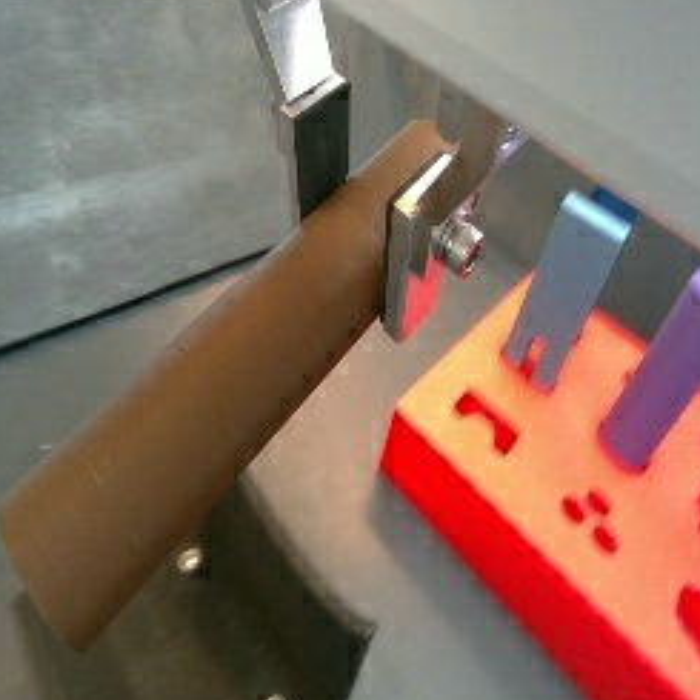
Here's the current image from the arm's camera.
distance camera pixel <201, 638>
Measure in millimeters. Leave out the unit.
Answer: 228
I'm trying to figure out if pixel <570, 421> or pixel <161, 61> is closer to the camera. Which?
Answer: pixel <570, 421>
Please report the distance between the lens and pixel <224, 410>. Measure in millimeters. Leave out the unit.
Answer: 114
How much farther from the viewer is pixel <198, 275> than pixel <195, 418>? Measure in millimeters. Leave out the unit.
Answer: 295
More than 60 mm between the camera and pixel <318, 295>? Answer yes or no.
Answer: yes
